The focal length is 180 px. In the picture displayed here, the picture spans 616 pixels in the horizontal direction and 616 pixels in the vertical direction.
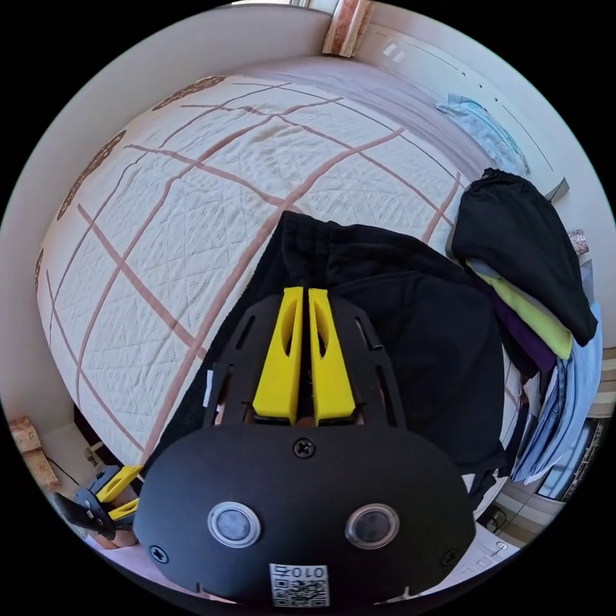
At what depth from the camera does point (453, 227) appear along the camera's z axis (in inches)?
8.70

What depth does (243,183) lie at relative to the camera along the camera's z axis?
0.183 m

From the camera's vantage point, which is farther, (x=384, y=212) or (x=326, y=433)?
(x=384, y=212)

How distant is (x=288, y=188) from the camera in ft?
0.619

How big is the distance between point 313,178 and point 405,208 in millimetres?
136

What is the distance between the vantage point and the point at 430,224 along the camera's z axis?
21.5 centimetres

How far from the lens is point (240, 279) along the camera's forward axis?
0.173 metres

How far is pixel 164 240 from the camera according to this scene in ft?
0.545

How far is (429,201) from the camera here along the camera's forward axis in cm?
22.1

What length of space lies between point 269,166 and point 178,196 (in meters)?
0.131

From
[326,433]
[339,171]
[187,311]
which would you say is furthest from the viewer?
[339,171]

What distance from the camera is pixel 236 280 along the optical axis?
0.172 m

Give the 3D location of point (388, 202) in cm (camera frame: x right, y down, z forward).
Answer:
(11.1, -15.6, 20.7)

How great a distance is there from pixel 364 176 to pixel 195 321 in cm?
28.9

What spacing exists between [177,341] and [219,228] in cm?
13.2

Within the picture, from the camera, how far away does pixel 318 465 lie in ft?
0.136

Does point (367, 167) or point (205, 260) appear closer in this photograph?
point (205, 260)

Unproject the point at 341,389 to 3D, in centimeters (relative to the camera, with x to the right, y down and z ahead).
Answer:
(1.3, 3.0, 6.7)

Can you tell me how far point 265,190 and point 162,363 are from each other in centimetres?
23.3

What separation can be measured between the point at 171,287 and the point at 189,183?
6.01 inches

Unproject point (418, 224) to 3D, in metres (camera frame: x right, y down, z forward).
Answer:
(0.156, -0.128, 0.210)

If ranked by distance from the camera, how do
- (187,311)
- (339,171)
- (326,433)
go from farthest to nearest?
(339,171) > (187,311) > (326,433)
